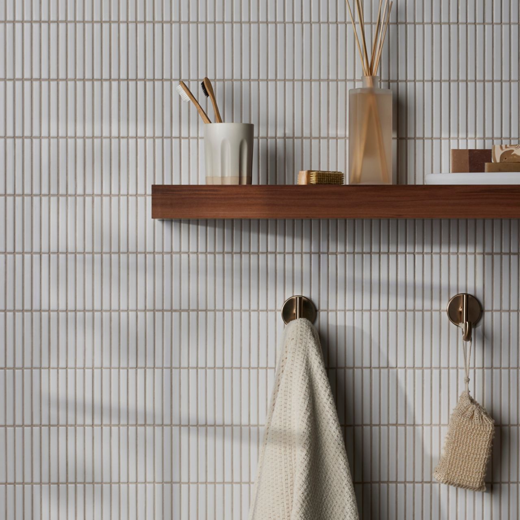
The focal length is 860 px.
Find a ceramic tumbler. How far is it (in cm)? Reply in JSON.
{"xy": [228, 152], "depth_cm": 134.2}
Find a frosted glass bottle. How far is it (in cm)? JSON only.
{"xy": [370, 133], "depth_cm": 136.6}
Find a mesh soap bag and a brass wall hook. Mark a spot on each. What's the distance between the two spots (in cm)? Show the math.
Mesh soap bag: pixel (466, 441), depth ~ 140.2 cm
Brass wall hook: pixel (464, 313), depth ~ 143.8 cm
Gap across the image ~ 20.5 cm
Depth gap = 143.8 - 140.2 = 3.6 cm
Distance = sqrt(gap across the image**2 + depth gap**2) = sqrt(20.5**2 + 3.6**2) = 20.8 cm
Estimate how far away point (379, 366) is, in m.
1.452
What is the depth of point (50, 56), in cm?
142.9
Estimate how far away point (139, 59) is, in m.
1.431
